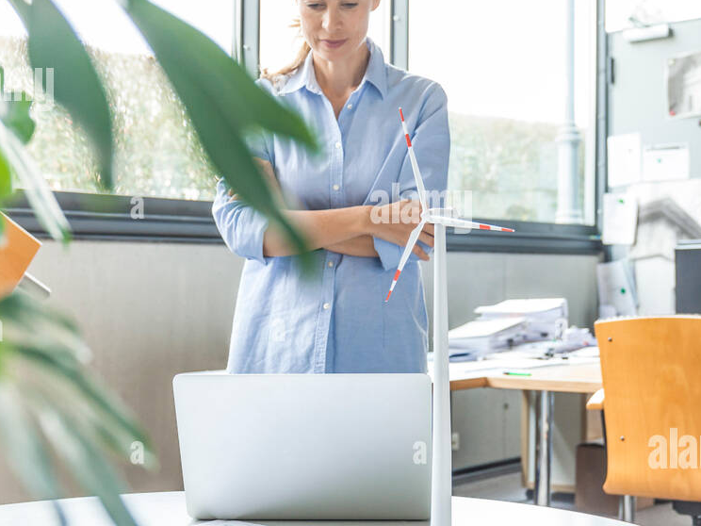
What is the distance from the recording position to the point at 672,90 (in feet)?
16.4

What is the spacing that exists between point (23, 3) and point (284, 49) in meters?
3.46

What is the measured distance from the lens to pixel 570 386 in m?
2.83

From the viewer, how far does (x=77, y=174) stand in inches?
8.0

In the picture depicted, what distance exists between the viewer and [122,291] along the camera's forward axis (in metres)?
2.98

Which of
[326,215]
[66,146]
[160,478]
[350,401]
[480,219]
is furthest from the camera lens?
[480,219]

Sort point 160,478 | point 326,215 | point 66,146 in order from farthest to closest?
point 160,478, point 326,215, point 66,146

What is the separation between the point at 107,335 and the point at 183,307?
0.96 feet

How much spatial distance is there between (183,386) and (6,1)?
0.90 metres

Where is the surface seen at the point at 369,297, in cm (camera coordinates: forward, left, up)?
(180, -3, -6)

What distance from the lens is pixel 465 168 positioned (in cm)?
463

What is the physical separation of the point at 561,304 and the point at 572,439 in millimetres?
578

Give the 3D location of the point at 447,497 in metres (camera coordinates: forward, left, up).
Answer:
(0.89, -0.09, -0.21)

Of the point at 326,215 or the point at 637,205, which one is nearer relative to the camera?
the point at 326,215

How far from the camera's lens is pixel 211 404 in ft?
3.50

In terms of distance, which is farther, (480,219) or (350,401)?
(480,219)

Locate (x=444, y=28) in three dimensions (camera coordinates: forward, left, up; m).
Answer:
(4.55, -0.42, 1.06)

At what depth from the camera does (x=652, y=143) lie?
200 inches

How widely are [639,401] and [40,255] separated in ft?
5.38

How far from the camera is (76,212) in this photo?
2829mm

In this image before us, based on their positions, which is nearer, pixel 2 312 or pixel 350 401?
pixel 2 312

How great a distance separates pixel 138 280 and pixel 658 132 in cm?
306

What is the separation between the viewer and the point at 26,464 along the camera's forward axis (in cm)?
23
